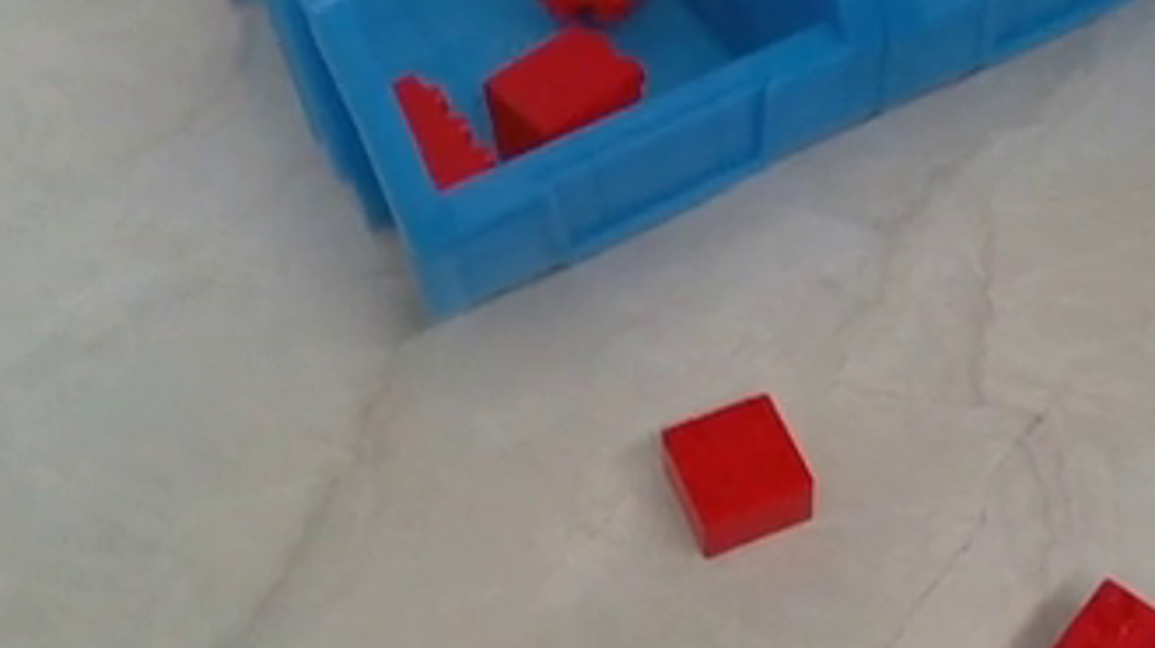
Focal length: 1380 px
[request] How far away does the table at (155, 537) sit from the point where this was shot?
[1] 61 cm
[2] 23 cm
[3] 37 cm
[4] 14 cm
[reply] [3]
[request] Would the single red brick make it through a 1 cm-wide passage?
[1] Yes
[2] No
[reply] [2]
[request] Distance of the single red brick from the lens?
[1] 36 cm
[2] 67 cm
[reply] [1]
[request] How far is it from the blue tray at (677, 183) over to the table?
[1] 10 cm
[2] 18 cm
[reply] [2]
